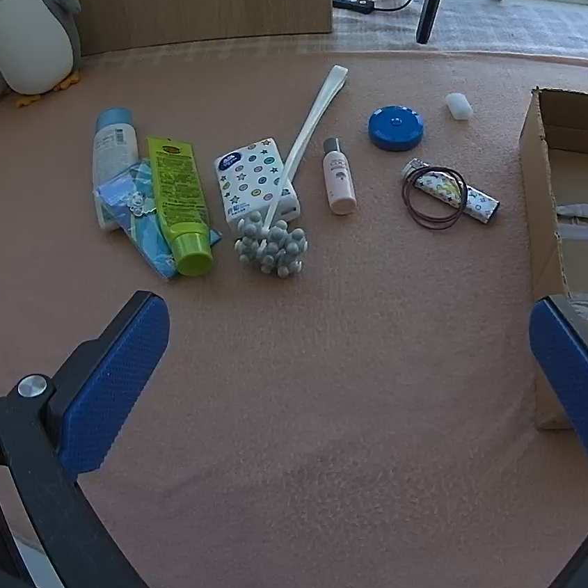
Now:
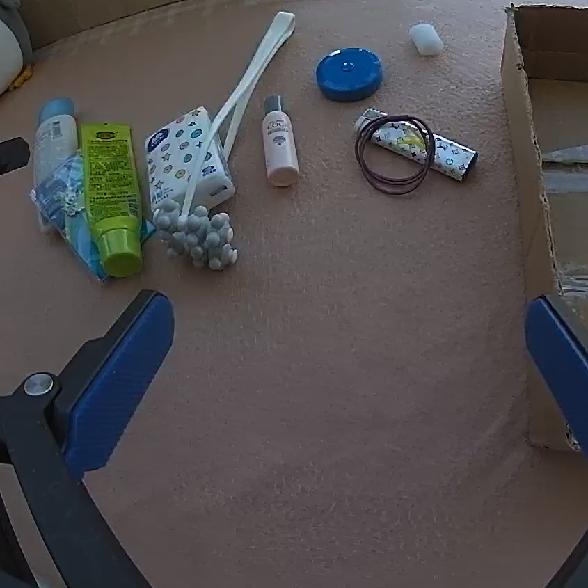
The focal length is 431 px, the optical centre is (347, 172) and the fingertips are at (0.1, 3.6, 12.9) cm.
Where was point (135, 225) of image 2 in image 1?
[205, 231]
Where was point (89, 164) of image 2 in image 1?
[159, 173]
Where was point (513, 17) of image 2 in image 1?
[538, 97]
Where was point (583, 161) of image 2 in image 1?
[580, 215]
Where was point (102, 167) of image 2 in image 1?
[171, 177]
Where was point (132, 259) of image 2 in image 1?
[206, 260]
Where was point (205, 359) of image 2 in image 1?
[269, 352]
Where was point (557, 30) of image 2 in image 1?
[568, 110]
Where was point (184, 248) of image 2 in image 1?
[256, 255]
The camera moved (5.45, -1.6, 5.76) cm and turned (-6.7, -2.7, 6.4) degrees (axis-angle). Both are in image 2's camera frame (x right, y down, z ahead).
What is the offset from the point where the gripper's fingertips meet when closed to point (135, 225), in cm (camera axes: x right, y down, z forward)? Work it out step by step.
In image 1: (205, 231)
Lens distortion: too large to triangulate
Depth ≈ 25.7 cm
Right of the camera ≈ -13.9 cm
Down from the camera ≈ 3.5 cm
Offset = (right, down, depth) - fingertips = (-13.9, 3.5, 25.7) - (0.1, 3.6, 12.9) = (-14.0, -0.1, 12.8) cm
If I closed now, would that point be between the fingertips? no
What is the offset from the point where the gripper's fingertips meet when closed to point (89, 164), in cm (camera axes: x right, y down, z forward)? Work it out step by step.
In image 1: (159, 173)
Lens distortion: too large to triangulate
Depth ≈ 28.4 cm
Right of the camera ≈ -19.5 cm
Down from the camera ≈ -0.6 cm
Offset = (right, down, depth) - fingertips = (-19.5, -0.6, 28.4) - (0.1, 3.6, 12.9) = (-19.6, -4.2, 15.5) cm
If I closed now, would that point be between the fingertips? no
